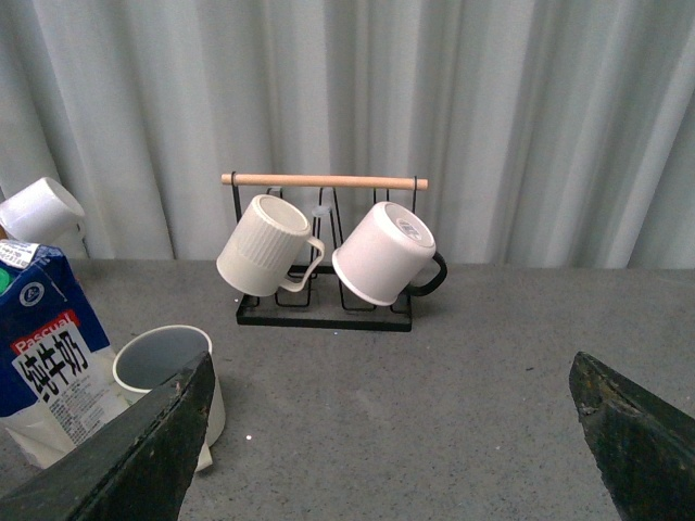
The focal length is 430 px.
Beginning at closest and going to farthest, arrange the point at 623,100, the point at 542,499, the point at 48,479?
the point at 48,479 → the point at 542,499 → the point at 623,100

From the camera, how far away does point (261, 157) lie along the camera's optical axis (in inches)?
24.87

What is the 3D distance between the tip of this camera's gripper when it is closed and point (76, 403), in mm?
309

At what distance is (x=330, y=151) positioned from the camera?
2.022 feet

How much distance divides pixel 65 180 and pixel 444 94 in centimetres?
58.0

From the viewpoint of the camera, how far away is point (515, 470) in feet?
1.261

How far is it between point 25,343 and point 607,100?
0.687m

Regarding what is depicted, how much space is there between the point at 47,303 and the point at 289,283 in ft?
0.923

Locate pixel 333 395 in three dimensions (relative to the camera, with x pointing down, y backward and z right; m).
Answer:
(0.138, -0.460, -0.015)

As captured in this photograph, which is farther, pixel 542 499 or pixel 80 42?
pixel 80 42

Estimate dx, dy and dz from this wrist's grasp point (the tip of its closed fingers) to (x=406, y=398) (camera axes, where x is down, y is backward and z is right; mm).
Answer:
(118, -355, 54)

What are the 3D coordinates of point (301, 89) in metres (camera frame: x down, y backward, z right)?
(-0.239, -0.584, -0.063)

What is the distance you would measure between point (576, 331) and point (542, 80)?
34.6 cm

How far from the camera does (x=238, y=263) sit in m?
0.493

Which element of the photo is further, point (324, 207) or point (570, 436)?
point (324, 207)

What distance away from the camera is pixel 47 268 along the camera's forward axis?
0.929 feet

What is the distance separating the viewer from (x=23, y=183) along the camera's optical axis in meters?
0.622

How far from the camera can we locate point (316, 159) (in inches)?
24.74

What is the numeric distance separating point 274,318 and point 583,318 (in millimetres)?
413

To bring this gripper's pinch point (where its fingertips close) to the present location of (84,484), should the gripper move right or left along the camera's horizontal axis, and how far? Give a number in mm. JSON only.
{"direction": "left", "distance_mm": 45}

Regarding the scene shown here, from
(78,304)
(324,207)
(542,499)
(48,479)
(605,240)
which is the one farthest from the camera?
(605,240)

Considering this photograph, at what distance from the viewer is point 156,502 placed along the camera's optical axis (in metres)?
0.075

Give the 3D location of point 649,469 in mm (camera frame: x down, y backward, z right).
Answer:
(36, -76, 53)

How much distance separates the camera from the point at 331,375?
1.591ft

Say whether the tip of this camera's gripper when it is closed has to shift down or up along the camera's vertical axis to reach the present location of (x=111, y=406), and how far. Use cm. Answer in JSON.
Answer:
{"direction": "down", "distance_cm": 9.0}

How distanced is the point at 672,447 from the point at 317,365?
44.5 cm

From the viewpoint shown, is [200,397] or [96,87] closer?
[200,397]
